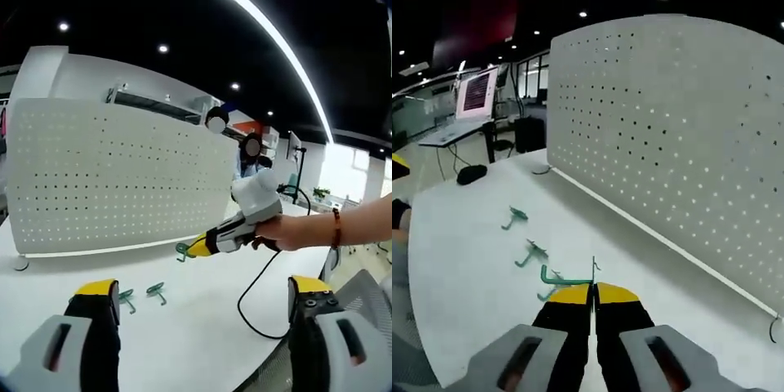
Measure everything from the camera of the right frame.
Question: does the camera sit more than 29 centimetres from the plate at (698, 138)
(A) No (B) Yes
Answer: (A) No

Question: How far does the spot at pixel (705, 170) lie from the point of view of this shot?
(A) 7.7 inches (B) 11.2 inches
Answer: (A) 7.7 inches

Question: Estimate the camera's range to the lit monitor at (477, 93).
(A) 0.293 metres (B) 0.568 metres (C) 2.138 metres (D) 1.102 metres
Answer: (B) 0.568 metres

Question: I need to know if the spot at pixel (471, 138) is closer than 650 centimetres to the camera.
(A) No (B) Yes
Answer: (B) Yes

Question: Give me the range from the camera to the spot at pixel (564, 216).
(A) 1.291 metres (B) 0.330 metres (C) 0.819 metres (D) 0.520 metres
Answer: (B) 0.330 metres

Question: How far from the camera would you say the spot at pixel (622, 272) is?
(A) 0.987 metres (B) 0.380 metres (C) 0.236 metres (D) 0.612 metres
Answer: (C) 0.236 metres

